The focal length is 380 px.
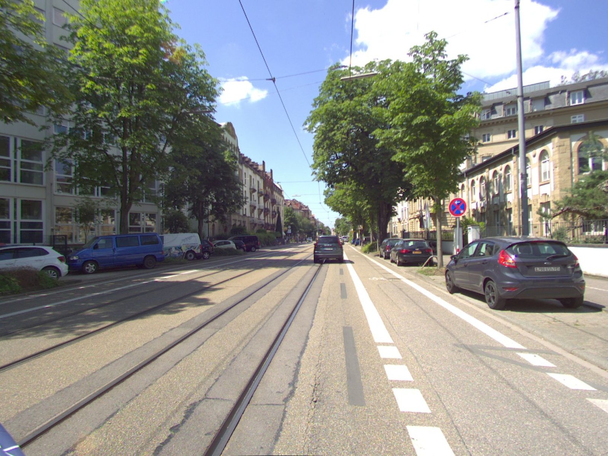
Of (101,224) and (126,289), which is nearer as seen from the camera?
(126,289)

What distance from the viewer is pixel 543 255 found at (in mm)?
7491

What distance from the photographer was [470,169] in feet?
136

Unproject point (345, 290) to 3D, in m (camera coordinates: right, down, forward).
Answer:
(1.14, 1.70, 10.63)

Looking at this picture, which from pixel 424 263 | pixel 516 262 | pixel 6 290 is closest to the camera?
pixel 516 262

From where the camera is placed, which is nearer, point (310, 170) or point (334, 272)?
point (334, 272)

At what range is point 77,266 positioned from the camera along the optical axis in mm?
17648

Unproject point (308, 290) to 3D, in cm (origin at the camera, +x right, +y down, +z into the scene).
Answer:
(12, 172, 1070)

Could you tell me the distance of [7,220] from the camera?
23.8 meters

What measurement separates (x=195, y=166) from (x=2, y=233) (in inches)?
555

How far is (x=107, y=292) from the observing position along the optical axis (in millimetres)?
11135

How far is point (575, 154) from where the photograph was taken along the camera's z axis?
2460 cm

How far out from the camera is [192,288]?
11380 mm

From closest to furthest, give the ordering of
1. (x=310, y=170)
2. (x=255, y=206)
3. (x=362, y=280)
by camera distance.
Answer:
(x=362, y=280), (x=310, y=170), (x=255, y=206)

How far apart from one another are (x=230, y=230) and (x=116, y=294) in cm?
4731

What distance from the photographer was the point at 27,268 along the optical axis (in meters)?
11.7

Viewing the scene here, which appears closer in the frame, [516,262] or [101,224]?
[516,262]

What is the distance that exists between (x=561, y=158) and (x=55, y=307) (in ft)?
92.1

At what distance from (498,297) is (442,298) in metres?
2.08

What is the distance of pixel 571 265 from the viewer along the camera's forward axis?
7425 mm

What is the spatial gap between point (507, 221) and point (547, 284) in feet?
93.5

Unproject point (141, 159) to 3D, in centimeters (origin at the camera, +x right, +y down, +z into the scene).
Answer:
(-934, -380, 2117)

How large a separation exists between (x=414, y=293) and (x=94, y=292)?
9479 mm
